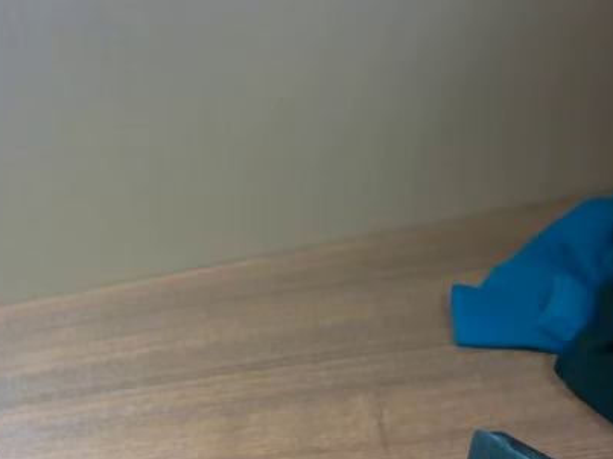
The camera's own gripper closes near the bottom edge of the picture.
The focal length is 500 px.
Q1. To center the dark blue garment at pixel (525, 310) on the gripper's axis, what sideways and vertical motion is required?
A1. To center the dark blue garment at pixel (525, 310) on the tool axis, the gripper moves 9.1 inches to the right and 4.9 inches down.

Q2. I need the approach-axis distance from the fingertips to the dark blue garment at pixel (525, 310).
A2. About 11.2 inches, forward only.

